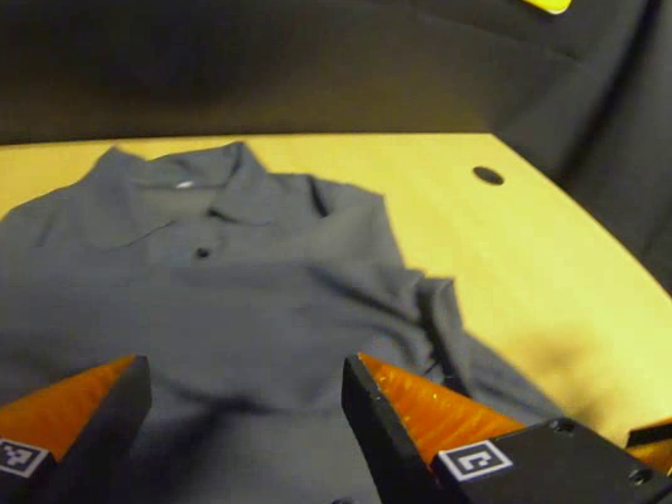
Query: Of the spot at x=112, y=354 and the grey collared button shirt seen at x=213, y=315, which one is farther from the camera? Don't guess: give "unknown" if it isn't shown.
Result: The grey collared button shirt seen at x=213, y=315
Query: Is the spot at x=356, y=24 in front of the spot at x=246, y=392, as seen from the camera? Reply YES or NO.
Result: NO
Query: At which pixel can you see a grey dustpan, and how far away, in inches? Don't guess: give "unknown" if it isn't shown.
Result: unknown
